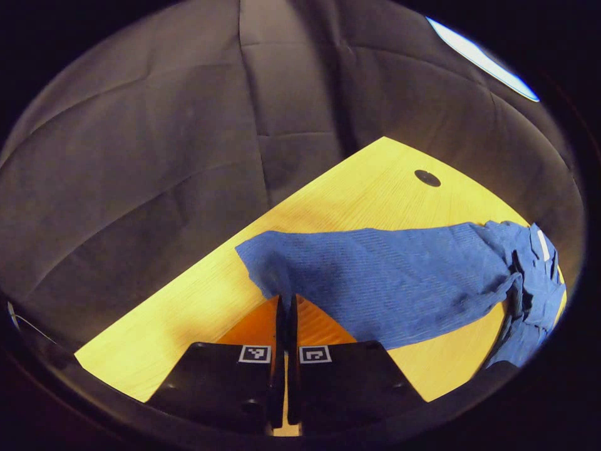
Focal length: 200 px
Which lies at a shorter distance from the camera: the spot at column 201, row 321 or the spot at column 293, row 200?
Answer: spot at column 201, row 321
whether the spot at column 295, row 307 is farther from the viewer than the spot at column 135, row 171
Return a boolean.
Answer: false
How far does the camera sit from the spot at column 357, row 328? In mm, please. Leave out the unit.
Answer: 138
